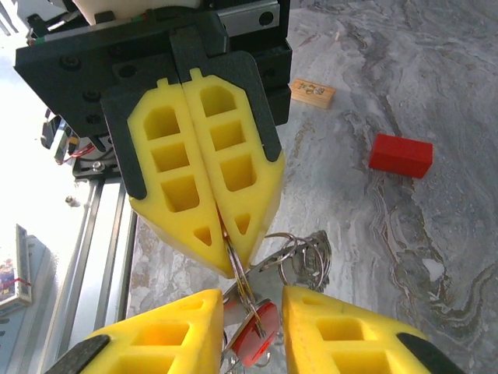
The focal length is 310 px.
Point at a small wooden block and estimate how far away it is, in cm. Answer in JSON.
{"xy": [319, 95], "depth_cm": 41.6}
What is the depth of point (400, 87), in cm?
43.4
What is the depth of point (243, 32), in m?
0.13
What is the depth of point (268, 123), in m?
0.10
